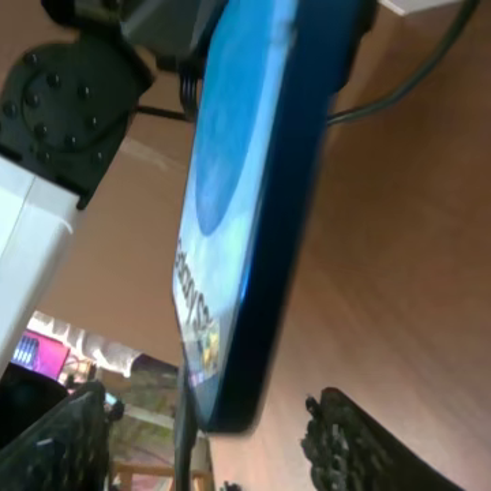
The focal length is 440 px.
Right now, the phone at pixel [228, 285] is 0.038 metres from the gripper tips.
